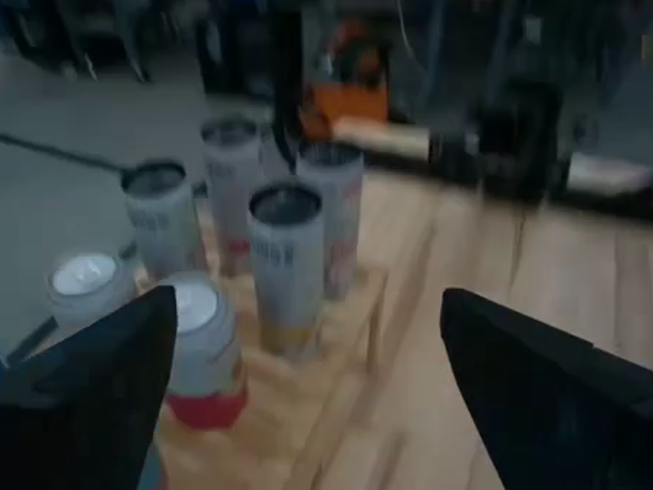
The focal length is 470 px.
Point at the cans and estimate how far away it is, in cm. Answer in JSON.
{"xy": [287, 264], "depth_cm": 34.2}
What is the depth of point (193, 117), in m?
3.23
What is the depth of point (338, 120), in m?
2.57
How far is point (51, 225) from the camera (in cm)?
236.1
